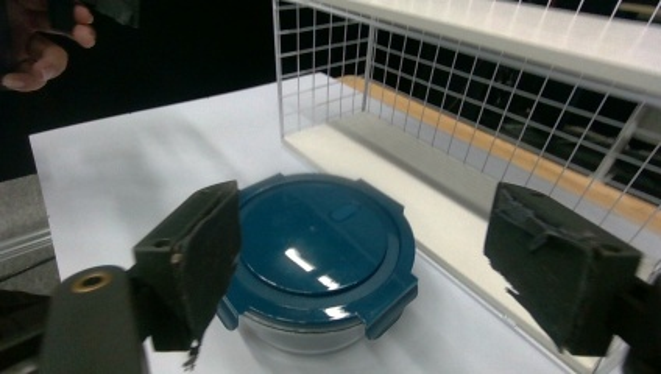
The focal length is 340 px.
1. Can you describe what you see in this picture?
A round clear container with a blue lid sits on a white surface between my two dark gripper fingers, beside a white wire-mesh shelf.
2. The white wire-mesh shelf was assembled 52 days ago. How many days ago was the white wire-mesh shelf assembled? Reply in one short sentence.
It was assembled 52 days ago.
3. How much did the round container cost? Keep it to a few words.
I can't tell its price.
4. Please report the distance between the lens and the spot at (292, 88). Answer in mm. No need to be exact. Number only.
640
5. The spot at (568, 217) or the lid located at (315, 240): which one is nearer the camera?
spot at (568, 217)
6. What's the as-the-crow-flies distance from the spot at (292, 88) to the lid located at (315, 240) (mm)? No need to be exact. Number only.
465
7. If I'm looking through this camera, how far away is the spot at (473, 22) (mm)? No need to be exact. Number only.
241
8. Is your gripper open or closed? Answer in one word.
Open
